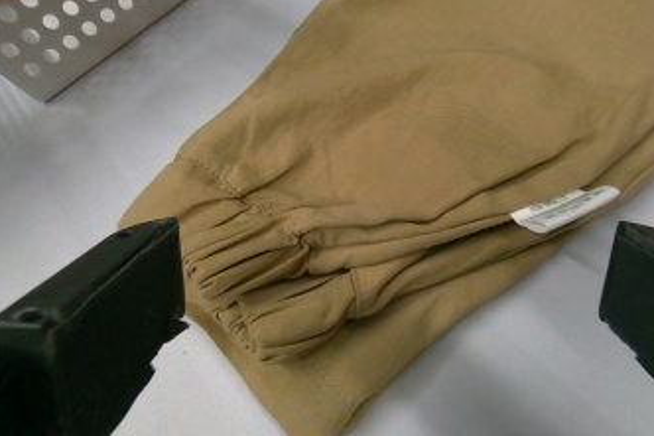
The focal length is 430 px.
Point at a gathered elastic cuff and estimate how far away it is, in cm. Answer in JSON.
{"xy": [257, 292], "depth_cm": 14.1}
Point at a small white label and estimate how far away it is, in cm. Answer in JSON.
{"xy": [562, 208], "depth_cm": 12.6}
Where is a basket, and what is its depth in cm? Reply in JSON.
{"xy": [69, 22], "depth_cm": 27.4}
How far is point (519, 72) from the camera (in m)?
0.164
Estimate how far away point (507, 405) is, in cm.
12.7
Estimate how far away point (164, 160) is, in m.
0.228
